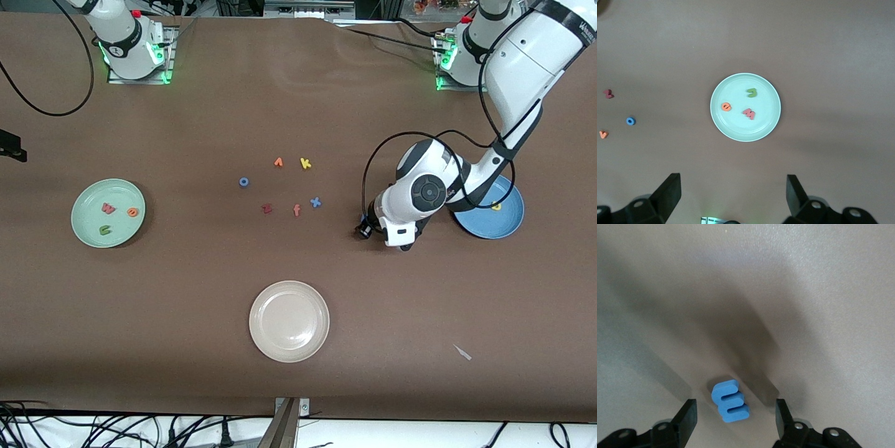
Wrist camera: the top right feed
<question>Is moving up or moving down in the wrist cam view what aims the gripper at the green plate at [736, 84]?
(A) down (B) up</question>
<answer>(B)</answer>
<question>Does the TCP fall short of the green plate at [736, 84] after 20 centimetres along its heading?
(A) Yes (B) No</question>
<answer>(A)</answer>
